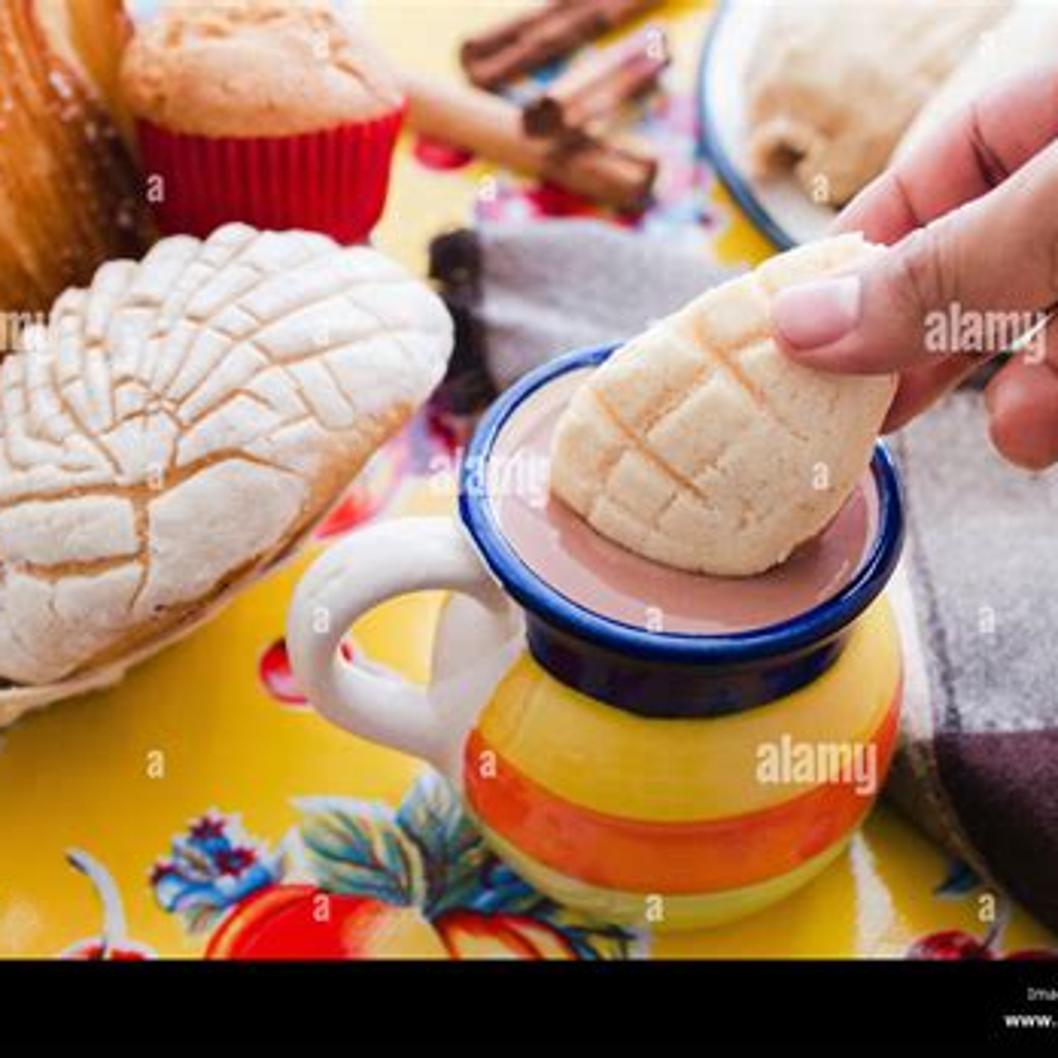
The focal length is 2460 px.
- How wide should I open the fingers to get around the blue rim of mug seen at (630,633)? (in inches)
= 3.1
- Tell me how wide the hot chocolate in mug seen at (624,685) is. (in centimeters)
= 11.8
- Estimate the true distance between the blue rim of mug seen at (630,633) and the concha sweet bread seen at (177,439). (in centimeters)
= 11.5
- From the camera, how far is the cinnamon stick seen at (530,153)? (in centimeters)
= 69.4
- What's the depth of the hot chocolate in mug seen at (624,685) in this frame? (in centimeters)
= 46.9
